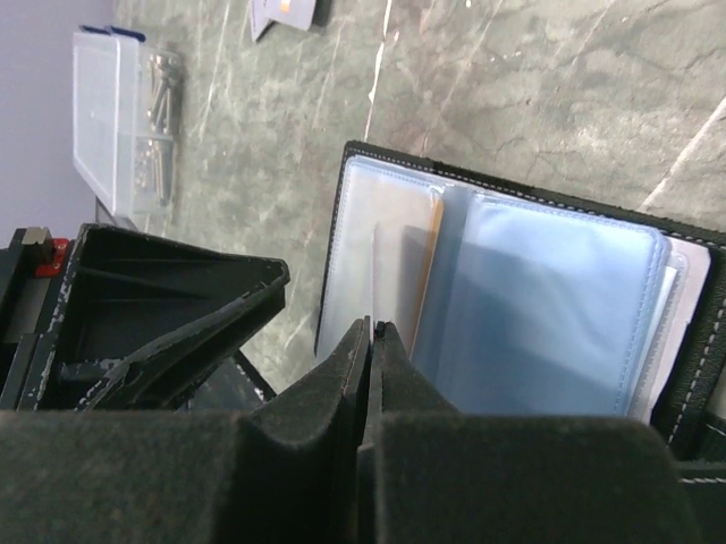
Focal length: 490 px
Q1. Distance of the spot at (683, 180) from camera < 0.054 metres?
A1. nope

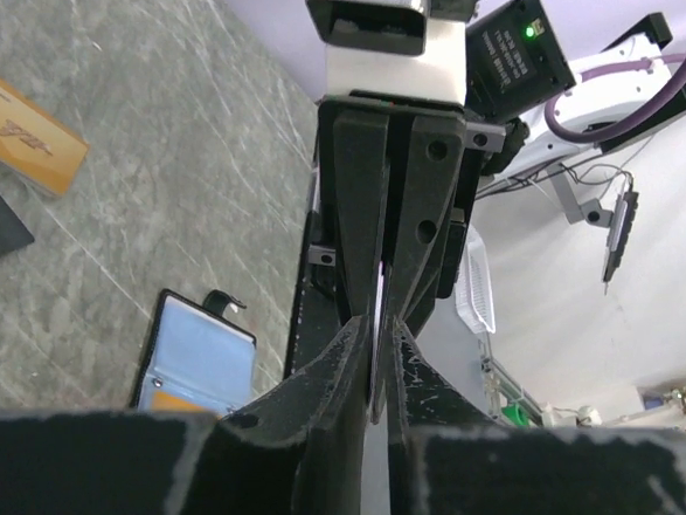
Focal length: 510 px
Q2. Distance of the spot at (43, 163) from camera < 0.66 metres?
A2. yep

